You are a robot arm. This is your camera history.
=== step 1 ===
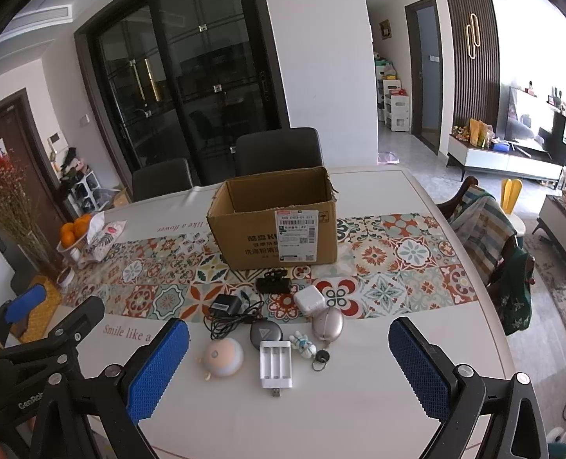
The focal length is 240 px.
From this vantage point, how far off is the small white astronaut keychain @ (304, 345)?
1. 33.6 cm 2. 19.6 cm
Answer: 1. 33.6 cm
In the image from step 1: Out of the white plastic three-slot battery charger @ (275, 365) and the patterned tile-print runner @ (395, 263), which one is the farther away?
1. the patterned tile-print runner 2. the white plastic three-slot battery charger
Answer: 1. the patterned tile-print runner
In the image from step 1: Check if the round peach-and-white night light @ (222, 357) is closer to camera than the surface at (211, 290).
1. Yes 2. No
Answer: 1. Yes
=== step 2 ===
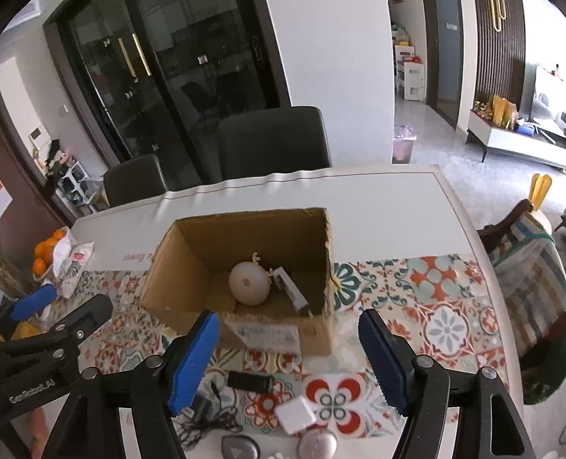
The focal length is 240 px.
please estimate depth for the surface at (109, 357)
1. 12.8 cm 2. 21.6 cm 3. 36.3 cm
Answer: 3. 36.3 cm
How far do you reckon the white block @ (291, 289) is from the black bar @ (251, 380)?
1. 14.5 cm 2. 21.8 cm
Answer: 1. 14.5 cm
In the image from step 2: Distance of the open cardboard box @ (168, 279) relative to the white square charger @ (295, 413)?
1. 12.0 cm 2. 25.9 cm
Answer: 2. 25.9 cm
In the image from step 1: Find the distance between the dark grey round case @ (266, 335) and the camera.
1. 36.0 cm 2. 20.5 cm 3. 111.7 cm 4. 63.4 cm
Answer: 1. 36.0 cm
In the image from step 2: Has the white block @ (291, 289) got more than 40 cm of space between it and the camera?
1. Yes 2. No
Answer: 2. No
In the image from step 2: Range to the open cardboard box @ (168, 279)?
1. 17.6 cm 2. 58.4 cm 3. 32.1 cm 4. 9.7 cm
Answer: 3. 32.1 cm
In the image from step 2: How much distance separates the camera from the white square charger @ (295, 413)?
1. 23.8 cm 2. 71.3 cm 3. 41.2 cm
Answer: 1. 23.8 cm
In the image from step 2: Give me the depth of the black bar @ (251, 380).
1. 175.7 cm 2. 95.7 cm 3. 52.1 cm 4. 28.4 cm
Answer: 4. 28.4 cm
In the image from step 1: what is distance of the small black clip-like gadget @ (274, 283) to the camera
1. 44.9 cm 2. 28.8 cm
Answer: 1. 44.9 cm
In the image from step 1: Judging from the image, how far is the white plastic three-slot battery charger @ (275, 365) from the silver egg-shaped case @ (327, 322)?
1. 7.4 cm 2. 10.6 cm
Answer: 2. 10.6 cm
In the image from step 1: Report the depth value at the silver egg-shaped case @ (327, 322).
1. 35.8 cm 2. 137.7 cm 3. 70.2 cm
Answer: 1. 35.8 cm
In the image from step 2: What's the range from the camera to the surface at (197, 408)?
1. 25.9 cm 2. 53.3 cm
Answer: 1. 25.9 cm
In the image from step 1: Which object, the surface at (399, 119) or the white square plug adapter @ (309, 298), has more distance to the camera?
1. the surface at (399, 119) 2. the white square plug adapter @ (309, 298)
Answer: 1. the surface at (399, 119)
